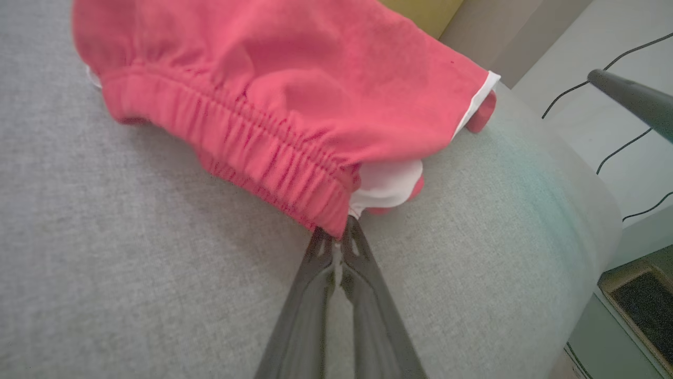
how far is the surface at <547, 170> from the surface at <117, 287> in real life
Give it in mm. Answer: 412 mm
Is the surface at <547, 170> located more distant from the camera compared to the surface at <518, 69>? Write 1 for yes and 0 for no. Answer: 0
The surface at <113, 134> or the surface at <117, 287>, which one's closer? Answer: the surface at <117, 287>
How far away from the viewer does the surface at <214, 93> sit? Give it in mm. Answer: 82 mm
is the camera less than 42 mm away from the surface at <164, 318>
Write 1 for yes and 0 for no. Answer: 0
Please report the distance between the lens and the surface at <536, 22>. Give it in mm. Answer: 596 mm
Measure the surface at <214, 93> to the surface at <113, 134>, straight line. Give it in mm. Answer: 67 mm
